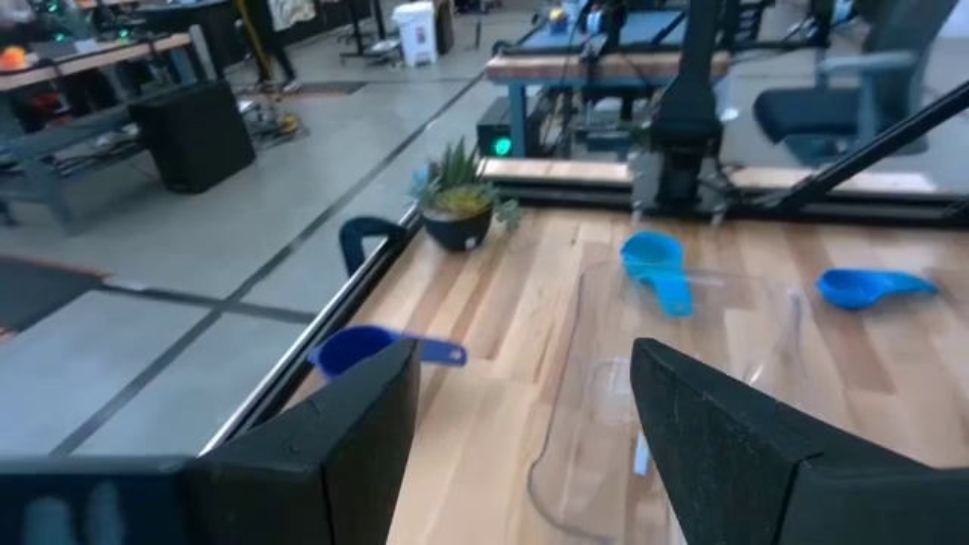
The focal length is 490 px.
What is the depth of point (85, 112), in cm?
305.7
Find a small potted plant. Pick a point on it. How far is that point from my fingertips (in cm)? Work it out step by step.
Where the fingertips would meet: at (533, 362), depth ≈ 11.0 cm
Small potted plant: at (459, 203), depth ≈ 63.9 cm
Ahead = object depth - fingertip depth = 63.9 - 11.0 = 52.9 cm
Right of the fingertips ≈ -4.7 cm
Down from the fingertips ≈ -11.4 cm
Distance = √(ahead² + right² + down²) = √(52.9² + (-4.7)² + (-11.4)²) = 54.3 cm
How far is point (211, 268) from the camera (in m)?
2.466
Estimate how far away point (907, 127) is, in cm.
56.9
